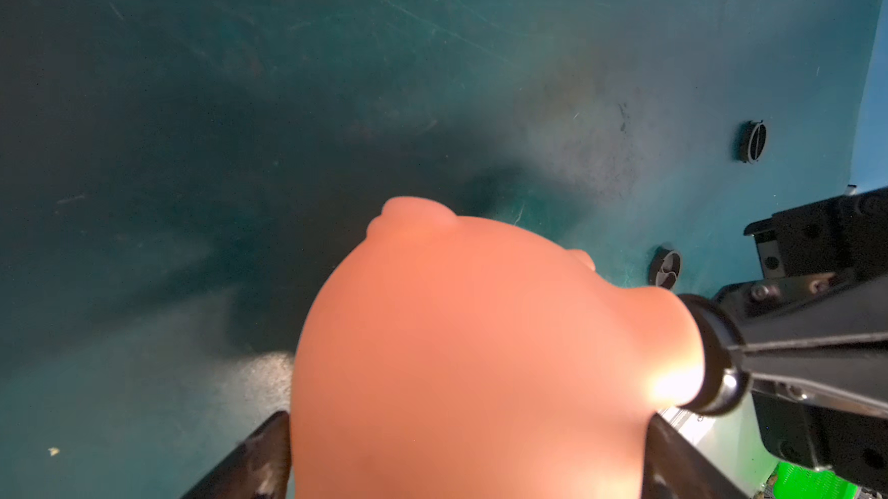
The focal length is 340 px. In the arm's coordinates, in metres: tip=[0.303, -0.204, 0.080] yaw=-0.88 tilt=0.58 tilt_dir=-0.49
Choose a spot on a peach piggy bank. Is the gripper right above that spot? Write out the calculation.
Peach piggy bank: pixel (486, 373)
Going straight down, the gripper lands at: (460, 403)
Error right in the picture ≈ -0.003 m
Error up in the picture ≈ 0.022 m
Picture right, in the arm's axes = (cos(yaw), sin(yaw)) = (cos(-0.88), sin(-0.88)) = (0.637, -0.771)
Picture up, in the arm's axes = (-sin(yaw), cos(yaw)) = (0.771, 0.637)
Move = error right × picture right + error up × picture up = -0.003 × (0.637, -0.771) + 0.022 × (0.771, 0.637) = (0.015, 0.016) m
New position = tip + move = (0.303, -0.204) + (0.015, 0.016) = (0.318, -0.188) m
Distance to move = √(0.015² + 0.016²) = 0.022 m
Lined up (within 0.02 m)? 0.022 ≥ 0.02, so no
